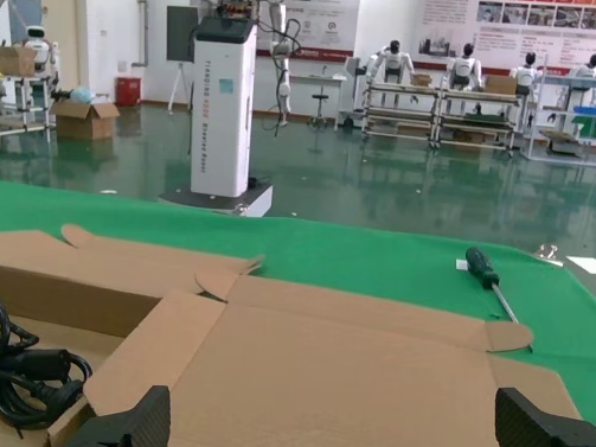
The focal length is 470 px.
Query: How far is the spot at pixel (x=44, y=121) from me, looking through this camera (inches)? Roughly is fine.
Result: 204
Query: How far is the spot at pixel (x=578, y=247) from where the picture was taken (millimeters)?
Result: 3197
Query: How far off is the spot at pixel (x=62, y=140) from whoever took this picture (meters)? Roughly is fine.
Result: 4.92
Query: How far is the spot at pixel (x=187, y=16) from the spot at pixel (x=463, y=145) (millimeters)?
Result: 4287
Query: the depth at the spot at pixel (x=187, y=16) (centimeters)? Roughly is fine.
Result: 651
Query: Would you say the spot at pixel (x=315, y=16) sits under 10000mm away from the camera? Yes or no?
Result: Yes
